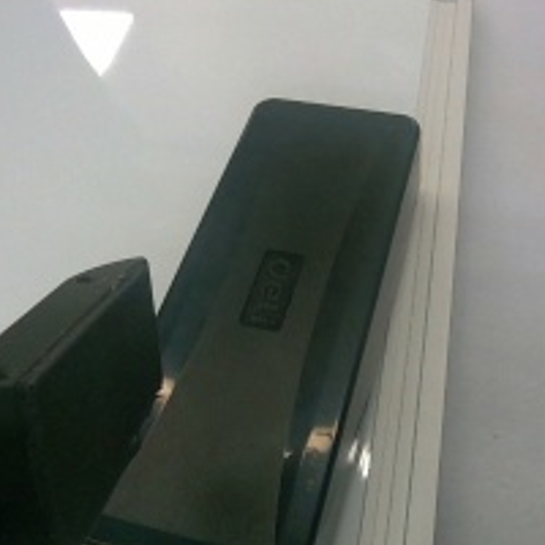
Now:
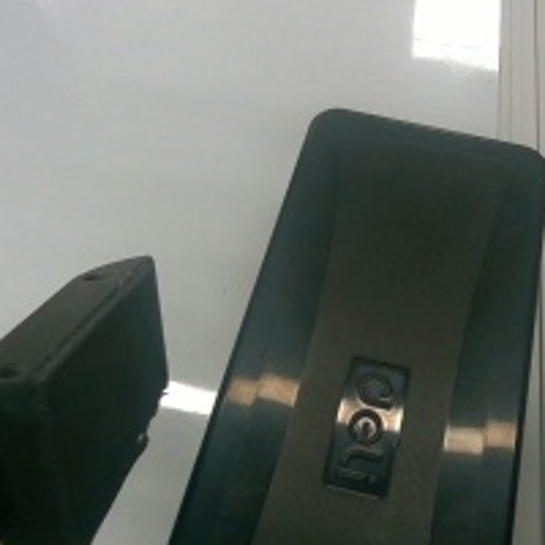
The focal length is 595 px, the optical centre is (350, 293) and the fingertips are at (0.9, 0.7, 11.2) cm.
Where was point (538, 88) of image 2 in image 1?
[448, 85]
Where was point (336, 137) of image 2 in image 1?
[268, 120]
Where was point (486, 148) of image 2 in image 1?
[373, 118]
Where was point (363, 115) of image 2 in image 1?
[290, 102]
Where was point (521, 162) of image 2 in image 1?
[399, 125]
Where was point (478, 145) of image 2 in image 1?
[367, 116]
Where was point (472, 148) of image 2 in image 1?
[363, 119]
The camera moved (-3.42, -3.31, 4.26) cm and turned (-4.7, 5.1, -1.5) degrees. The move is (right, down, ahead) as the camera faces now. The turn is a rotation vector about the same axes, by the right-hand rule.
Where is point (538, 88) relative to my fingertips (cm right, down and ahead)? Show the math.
In image 1: (448, 85)
Lens distortion: small
With the camera's turn undone = (448, 85) rotated by (4.7, -5.1, 1.5) degrees = (403, 33)
Disparity in x = 403 − 538 = -135 px
Pixels from centre = 403 − 350 = 53 px
Depth = (focal length × move right − pixels from centre × move ahead) / disparity = (595 × (-3.42) − 53 × 4.26) / (-135) = (-2034.9 − 225.78) / (-135) = -2260.68 / (-135) = 16.7 cm
Right of the camera = (x − centre x) × depth / focal length = (538 − 350) × 16.7 / 595 = 5.3 cm
Down from the camera = (y − centre y) × depth / focal length = (88 − 293) × 16.7 / 595 = -5.8 cm
Offset = (right, down, depth) − fingertips = (5.3, -5.8, 16.7) − (0.9, 0.7, 11.2) = (4.4, -6.5, 5.5) cm
Would closing now pinch that exact spot? no
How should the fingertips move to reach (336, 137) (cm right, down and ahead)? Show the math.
In image 1: (268, 120)
Lens distortion: small
With the camera's turn undone = (268, 120) rotated by (4.7, -5.1, 1.5) degrees = (216, 59)
Disparity in x = 216 − 336 = -120 px
Pixels from centre = 216 − 350 = -134 px
Depth = (focal length × move right − pixels from centre × move ahead) / disparity = (595 × (-3.42) − (-134) × 4.26) / (-120) = (-2034.9 − (-570.84)) / (-120) = -1464.06 / (-120) = 12.2 cm
Right of the camera = (x − centre x) × depth / focal length = (336 − 350) × 12.2 / 595 = -0.3 cm
Down from the camera = (y − centre y) × depth / focal length = (137 − 293) × 12.2 / 595 = -3.2 cm
Offset = (right, down, depth) − fingertips = (-0.3, -3.2, 12.2) − (0.9, 0.7, 11.2) = (-1.2, -3.9, 1.0) cm
Would closing now pinch that exact spot? no
